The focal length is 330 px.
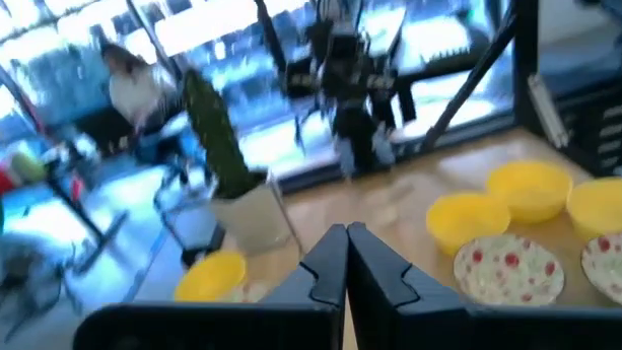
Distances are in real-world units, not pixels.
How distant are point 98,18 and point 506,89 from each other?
3.309 m

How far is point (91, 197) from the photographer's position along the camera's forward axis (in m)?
3.417

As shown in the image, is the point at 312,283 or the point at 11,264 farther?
the point at 11,264

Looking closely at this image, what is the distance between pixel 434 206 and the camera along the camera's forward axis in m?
0.527

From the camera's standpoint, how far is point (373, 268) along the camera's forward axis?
0.071m

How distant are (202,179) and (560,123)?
272.7cm

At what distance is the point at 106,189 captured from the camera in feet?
11.301

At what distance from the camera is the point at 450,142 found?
0.735 meters

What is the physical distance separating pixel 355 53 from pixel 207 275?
1.436 ft

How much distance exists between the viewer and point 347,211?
0.677m

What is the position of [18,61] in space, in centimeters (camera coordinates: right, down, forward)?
(-262.8, -102.1, 297.9)

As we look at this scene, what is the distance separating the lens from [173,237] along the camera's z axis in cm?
235.7

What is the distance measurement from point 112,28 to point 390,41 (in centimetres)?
278.2

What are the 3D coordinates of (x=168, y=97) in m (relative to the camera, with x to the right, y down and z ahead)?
(-0.964, -0.523, 2.241)

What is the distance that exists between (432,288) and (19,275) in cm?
275.5

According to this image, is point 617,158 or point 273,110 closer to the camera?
point 617,158

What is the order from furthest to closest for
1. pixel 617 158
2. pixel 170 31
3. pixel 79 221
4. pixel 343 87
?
pixel 170 31
pixel 79 221
pixel 617 158
pixel 343 87

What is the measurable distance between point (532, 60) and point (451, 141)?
0.719ft

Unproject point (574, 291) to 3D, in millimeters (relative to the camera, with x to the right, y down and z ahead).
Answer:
(327, 145, 396)

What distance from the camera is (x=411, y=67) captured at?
105.5cm

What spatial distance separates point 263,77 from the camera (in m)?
3.194

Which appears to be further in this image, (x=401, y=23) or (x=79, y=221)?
(x=79, y=221)

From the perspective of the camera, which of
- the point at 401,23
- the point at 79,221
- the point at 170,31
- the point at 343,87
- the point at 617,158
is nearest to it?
the point at 343,87
